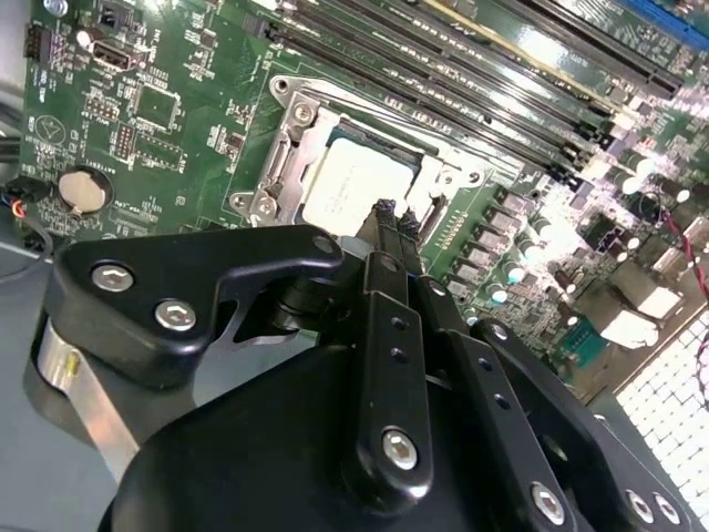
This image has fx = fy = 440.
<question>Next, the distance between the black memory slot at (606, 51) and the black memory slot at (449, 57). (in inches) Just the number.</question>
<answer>2.4</answer>
